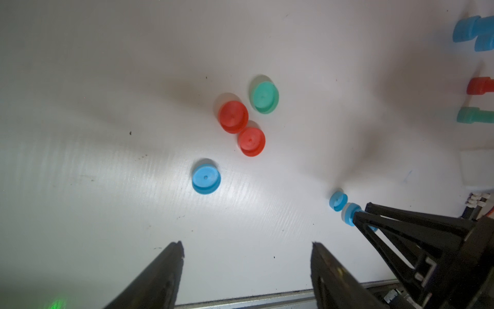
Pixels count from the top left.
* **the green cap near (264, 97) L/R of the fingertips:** right
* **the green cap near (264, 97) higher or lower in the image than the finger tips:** higher
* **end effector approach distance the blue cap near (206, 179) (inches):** 2.8
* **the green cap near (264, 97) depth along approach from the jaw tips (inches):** 4.0
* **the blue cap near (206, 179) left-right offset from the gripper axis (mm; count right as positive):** -37
